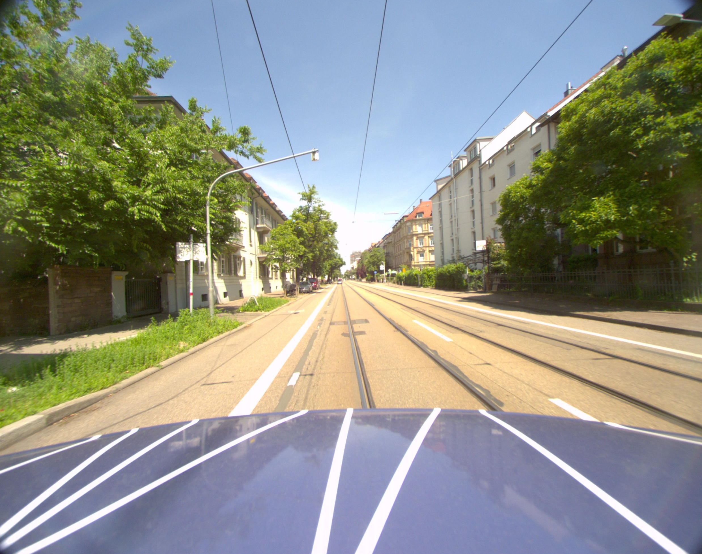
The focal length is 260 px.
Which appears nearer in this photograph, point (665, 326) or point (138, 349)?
point (138, 349)

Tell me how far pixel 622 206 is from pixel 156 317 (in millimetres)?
19147

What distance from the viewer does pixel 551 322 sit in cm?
838

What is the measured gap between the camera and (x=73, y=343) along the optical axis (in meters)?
7.52

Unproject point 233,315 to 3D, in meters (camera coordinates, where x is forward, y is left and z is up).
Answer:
(13.09, 6.01, -1.98)

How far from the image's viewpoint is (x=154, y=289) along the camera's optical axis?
13.4 metres

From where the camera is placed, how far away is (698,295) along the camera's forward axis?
362 inches

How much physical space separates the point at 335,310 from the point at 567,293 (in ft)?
39.9

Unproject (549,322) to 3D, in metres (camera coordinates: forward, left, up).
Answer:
(8.39, -6.46, -1.49)

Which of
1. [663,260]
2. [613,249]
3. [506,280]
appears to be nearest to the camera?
[663,260]

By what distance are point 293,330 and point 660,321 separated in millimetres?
11080

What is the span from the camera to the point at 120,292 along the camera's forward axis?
10137 millimetres

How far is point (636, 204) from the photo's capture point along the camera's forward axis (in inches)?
330

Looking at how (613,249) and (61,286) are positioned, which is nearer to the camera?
(61,286)

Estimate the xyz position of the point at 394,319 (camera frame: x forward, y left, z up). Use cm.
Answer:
(970, -166, -162)

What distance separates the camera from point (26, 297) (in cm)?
811

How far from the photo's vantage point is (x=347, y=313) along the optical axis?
1282 cm

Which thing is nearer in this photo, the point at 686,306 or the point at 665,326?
the point at 665,326

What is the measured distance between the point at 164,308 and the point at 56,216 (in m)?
7.29

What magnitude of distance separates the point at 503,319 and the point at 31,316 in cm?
1553

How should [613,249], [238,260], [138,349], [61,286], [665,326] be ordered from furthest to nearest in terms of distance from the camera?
1. [238,260]
2. [613,249]
3. [61,286]
4. [665,326]
5. [138,349]

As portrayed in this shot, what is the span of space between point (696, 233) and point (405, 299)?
13.3 metres

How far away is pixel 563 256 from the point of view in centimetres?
1989
